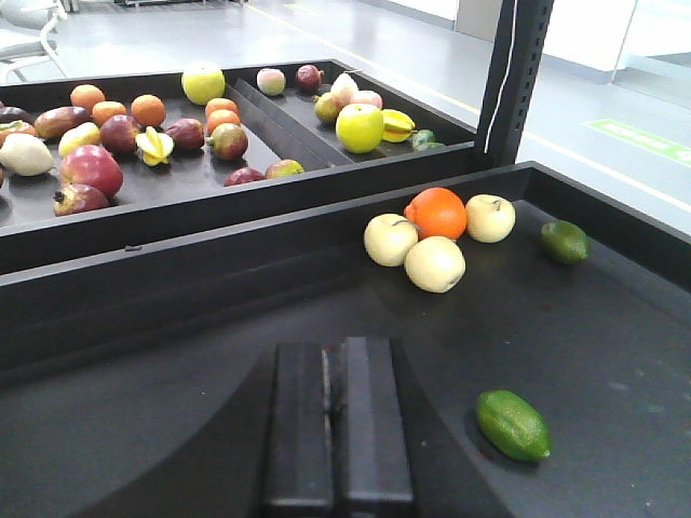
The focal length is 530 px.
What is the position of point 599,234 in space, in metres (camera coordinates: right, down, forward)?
(0.462, -0.001, 0.925)

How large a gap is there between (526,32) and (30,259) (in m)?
0.84

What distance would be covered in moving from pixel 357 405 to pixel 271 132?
115.7 cm

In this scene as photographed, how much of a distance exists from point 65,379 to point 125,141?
60.0 centimetres

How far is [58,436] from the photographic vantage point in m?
0.54

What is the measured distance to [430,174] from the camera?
1058 millimetres

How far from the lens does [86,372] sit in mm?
618

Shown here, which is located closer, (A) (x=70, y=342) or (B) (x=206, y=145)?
(A) (x=70, y=342)

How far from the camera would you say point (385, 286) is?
78.8 centimetres

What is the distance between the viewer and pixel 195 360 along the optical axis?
64.3 cm

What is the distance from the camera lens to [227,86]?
1427 millimetres

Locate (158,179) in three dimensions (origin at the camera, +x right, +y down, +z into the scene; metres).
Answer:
(-0.336, -0.107, 1.028)

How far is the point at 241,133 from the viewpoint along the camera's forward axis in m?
1.11

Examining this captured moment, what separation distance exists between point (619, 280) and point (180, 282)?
66.1 centimetres

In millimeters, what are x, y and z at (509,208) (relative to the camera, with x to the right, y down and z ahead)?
(288, -43, 870)

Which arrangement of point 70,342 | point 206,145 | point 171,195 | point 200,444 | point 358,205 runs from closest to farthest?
point 200,444 → point 70,342 → point 358,205 → point 171,195 → point 206,145

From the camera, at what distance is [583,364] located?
66.8 centimetres

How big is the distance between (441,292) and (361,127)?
492 mm

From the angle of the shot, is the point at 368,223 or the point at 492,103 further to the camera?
the point at 492,103

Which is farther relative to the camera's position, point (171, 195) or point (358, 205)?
point (171, 195)

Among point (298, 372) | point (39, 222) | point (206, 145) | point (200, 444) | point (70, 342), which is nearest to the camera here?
point (200, 444)

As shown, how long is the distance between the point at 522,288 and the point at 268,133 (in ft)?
2.23

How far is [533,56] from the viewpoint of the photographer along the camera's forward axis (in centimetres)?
91.3
